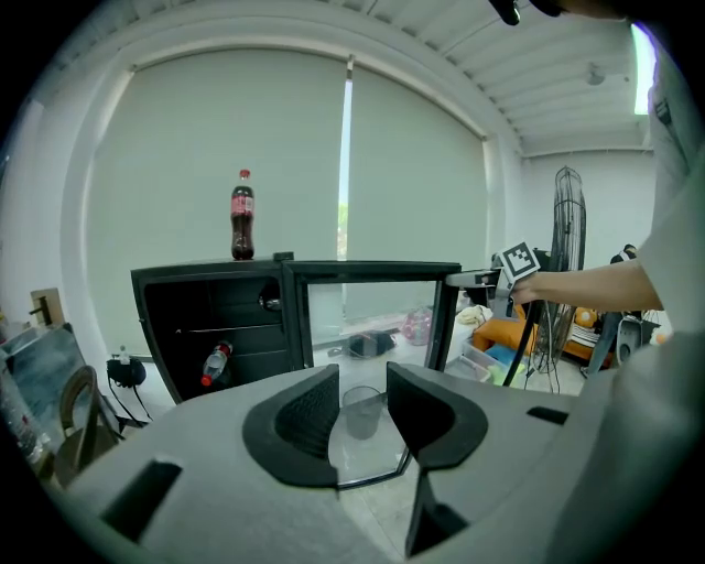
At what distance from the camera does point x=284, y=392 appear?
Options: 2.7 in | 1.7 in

2.7 in

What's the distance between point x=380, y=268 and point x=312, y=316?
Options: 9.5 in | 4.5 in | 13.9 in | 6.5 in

6.5 in

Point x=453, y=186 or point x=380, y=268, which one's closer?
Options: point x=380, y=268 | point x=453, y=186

point x=380, y=268

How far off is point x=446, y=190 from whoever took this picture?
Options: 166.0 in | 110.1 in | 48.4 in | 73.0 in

48.4 in

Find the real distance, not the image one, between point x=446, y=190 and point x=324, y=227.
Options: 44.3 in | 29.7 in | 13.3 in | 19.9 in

44.3 in

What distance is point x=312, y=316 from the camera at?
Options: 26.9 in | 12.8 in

12.8 in

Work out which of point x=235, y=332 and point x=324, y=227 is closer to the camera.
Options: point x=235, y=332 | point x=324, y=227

point x=235, y=332

